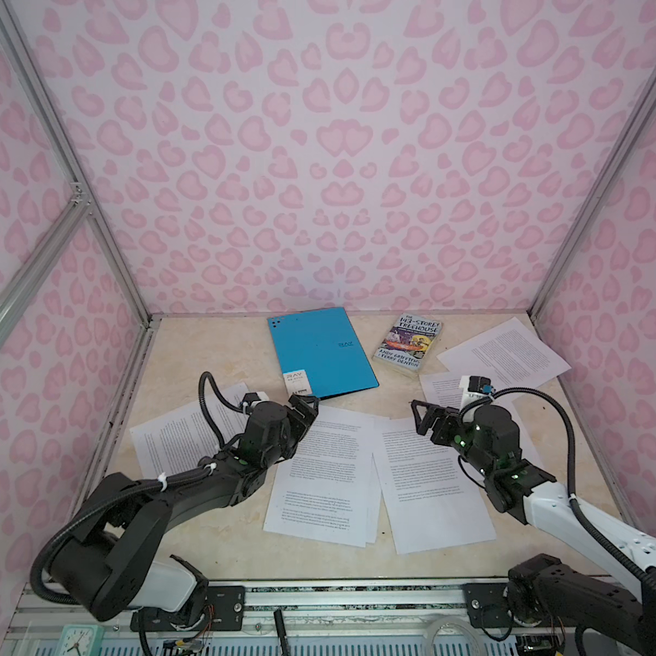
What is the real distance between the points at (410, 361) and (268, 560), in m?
0.583
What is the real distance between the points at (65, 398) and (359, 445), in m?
0.673
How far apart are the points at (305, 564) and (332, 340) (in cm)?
57.9
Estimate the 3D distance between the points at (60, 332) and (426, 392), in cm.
87.1
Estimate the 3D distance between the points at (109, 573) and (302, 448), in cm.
55.5
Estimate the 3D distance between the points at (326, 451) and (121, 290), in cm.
72.7
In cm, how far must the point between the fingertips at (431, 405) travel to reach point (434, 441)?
11.5
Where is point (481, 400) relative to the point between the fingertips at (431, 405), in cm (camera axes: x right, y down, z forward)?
5.4, -2.6, -13.3
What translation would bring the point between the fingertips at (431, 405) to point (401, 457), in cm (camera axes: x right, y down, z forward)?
-4.7, 13.1, 7.6
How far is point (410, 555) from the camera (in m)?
0.810
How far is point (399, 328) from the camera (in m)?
1.171
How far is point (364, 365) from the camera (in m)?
1.118
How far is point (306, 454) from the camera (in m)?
0.948
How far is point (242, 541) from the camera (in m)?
0.841
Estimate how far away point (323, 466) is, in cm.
92.7
